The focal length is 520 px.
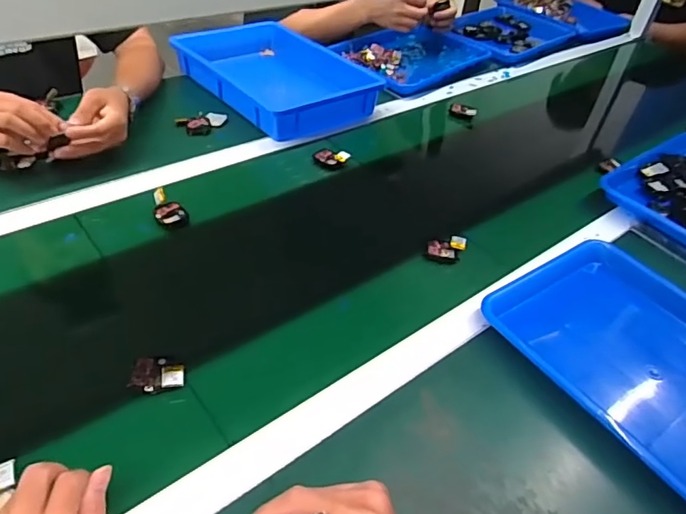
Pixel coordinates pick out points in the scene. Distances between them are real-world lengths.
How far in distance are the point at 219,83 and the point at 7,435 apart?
0.79 meters

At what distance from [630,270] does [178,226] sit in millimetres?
580

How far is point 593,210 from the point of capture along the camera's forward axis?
809mm

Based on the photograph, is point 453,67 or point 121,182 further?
point 453,67

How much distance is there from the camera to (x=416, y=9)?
1086 mm

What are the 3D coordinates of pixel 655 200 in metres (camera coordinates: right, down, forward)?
(0.467, -0.085, 0.777)

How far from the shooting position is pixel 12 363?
1.03m

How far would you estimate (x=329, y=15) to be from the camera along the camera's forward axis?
1088 mm

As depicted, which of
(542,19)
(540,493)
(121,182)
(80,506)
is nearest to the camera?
(80,506)

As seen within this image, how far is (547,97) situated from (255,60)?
1284mm

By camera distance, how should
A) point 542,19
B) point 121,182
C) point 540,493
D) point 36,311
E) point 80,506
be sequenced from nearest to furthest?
point 80,506
point 540,493
point 121,182
point 36,311
point 542,19

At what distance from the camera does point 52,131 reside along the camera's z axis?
672 mm

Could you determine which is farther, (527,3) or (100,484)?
(527,3)

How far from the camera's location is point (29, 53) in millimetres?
878

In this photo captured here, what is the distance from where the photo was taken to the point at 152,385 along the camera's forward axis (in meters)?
0.49

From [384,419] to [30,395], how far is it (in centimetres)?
87.3

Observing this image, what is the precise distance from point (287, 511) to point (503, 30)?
52.16 inches

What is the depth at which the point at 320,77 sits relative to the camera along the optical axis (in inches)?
38.73

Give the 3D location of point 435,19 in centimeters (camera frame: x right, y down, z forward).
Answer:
(20.1, -51.5, 112.5)

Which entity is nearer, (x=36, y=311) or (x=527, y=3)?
(x=36, y=311)

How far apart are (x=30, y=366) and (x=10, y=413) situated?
0.09m

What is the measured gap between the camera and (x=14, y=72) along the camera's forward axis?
87.3 centimetres

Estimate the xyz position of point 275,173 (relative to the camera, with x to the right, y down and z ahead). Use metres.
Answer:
(-0.103, -0.128, 0.791)
